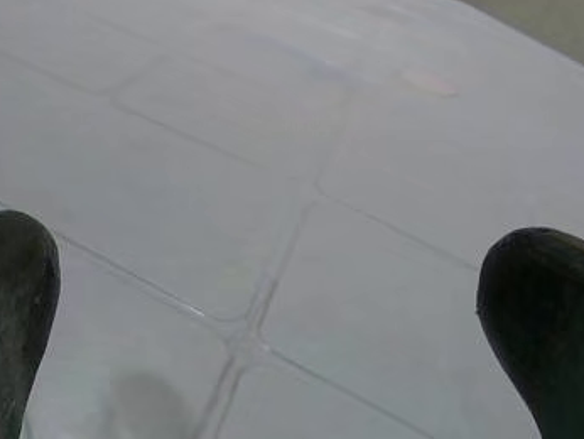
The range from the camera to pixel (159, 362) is 18.2 centimetres.
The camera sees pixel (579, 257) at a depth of 9.0 centimetres.
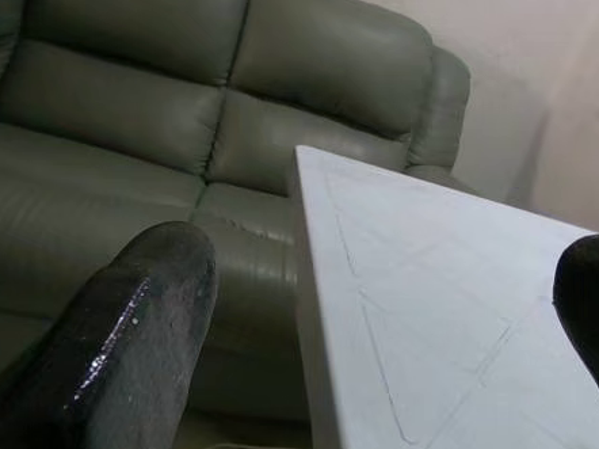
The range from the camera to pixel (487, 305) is 45.4 centimetres.
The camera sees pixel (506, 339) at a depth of 40.6 centimetres.
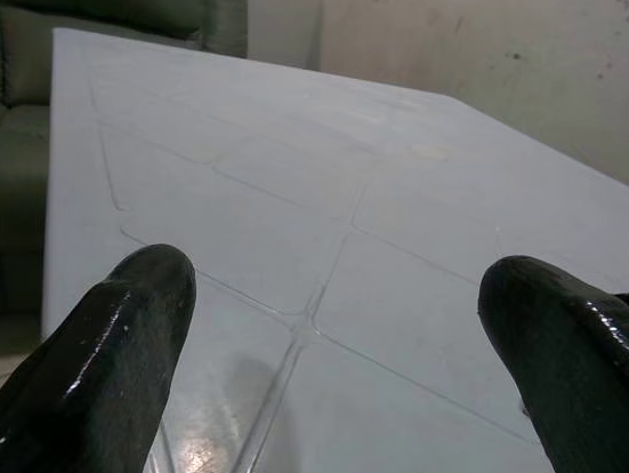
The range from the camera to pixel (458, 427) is 17.4 centimetres.
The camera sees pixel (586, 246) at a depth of 37.7 centimetres.
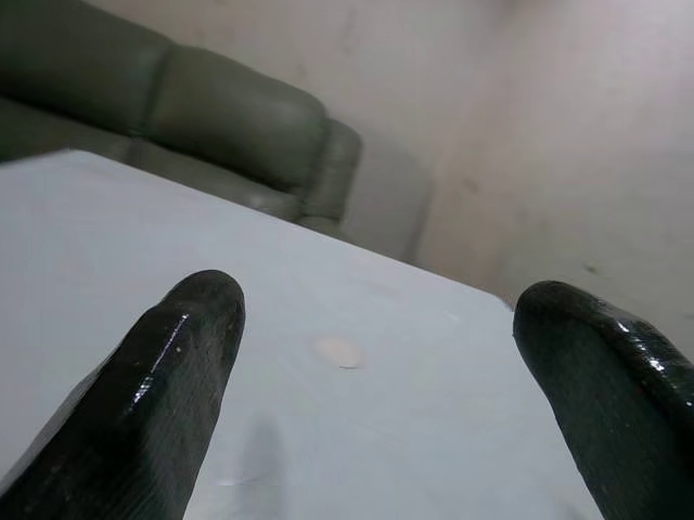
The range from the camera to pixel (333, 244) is 70.3 centimetres.
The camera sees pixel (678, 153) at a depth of 80.4 centimetres.
